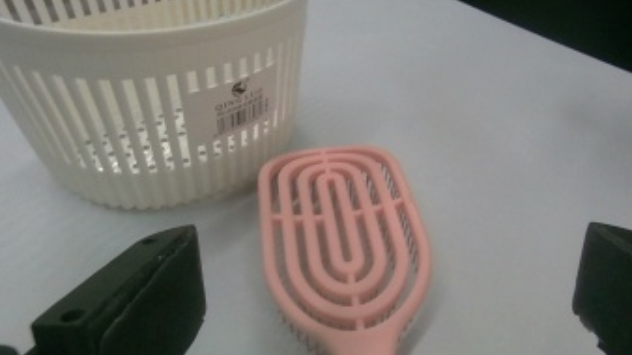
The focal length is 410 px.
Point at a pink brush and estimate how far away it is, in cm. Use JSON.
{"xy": [346, 253], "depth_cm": 19.4}
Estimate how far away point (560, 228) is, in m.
0.262
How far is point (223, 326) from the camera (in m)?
0.185
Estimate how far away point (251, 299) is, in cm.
19.5
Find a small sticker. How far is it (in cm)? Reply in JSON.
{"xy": [227, 107], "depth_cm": 19.0}
